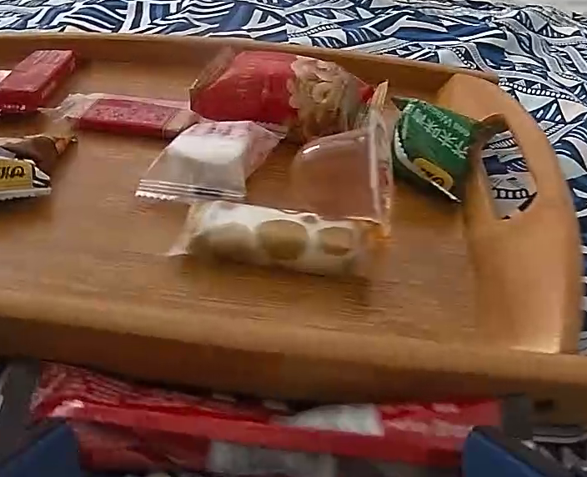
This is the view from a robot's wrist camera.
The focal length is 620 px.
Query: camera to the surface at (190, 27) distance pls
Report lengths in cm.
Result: Estimated at 46 centimeters.
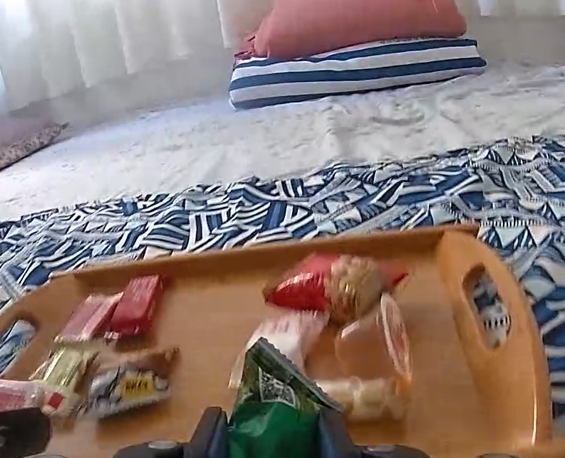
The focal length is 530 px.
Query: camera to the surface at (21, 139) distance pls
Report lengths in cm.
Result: Estimated at 151 centimeters.
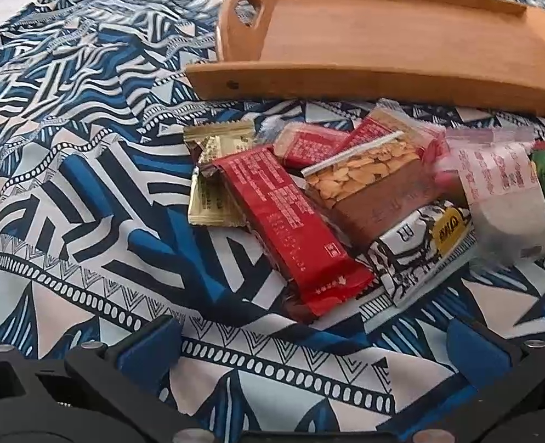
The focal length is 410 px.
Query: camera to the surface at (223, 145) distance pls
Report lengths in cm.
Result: Estimated at 21 centimeters.
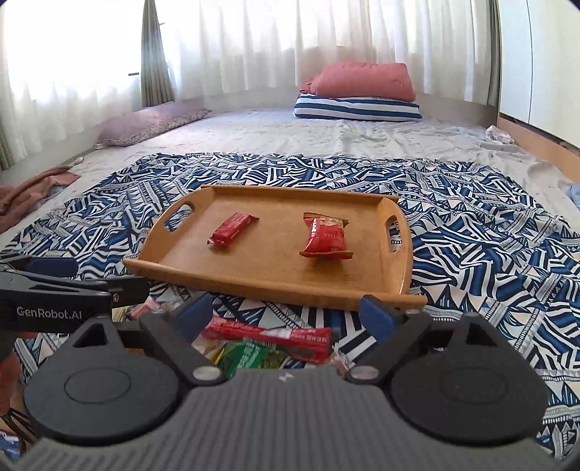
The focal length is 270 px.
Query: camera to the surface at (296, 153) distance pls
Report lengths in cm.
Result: Estimated at 76 centimeters.
